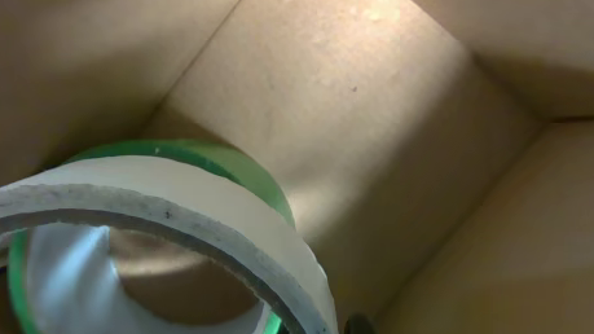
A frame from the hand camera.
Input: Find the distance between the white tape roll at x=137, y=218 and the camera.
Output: around 0.067 meters
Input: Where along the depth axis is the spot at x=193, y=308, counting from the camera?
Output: around 0.181 meters
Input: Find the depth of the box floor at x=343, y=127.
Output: around 0.180 meters
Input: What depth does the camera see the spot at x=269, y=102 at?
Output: around 0.182 meters
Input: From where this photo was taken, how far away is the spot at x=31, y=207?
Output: around 0.065 meters
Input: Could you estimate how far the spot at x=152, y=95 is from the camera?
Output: around 0.171 meters
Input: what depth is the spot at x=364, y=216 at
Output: around 0.179 meters
